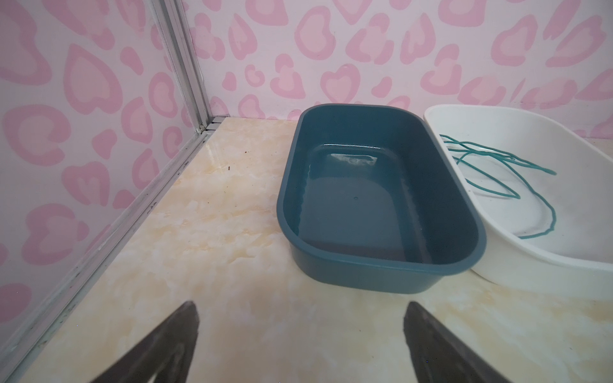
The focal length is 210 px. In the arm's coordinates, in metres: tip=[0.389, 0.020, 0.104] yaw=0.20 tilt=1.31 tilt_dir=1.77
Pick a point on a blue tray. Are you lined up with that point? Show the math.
Blue tray: pixel (365, 275)
Where the gripper would land if lowered vertically: (297, 370)
Offset right in the image ~ 0.053 m
Offset up in the image ~ 0.045 m
Image right, in the arm's axes = (cos(yaw), sin(yaw)) = (cos(0.20), sin(0.20)) = (0.980, 0.199)
Image up, in the arm's axes = (-sin(yaw), cos(yaw)) = (-0.199, 0.980)
Move = offset right * image right + offset up * image up = 0.053 * (0.980, 0.199) + 0.045 * (-0.199, 0.980) = (0.043, 0.055) m
New position = tip + move = (0.389, 0.020) + (0.043, 0.055) = (0.432, 0.075) m
Length of the move = sqrt(0.043**2 + 0.055**2) = 0.070 m
Lined up (within 0.02 m)? 0.070 >= 0.02, so no
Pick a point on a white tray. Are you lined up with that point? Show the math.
White tray: pixel (531, 268)
Where the gripper would land if lowered vertically: (297, 370)
Offset right in the image ~ 0.177 m
Offset up in the image ~ 0.047 m
Image right, in the arm's axes = (cos(yaw), sin(yaw)) = (cos(0.20), sin(0.20)) = (0.980, 0.199)
Image up, in the arm's axes = (-sin(yaw), cos(yaw)) = (-0.199, 0.980)
Move = offset right * image right + offset up * image up = 0.177 * (0.980, 0.199) + 0.047 * (-0.199, 0.980) = (0.164, 0.081) m
New position = tip + move = (0.389, 0.020) + (0.164, 0.081) = (0.553, 0.101) m
Length of the move = sqrt(0.164**2 + 0.081**2) = 0.183 m
Lined up (within 0.02 m)? 0.183 >= 0.02, so no
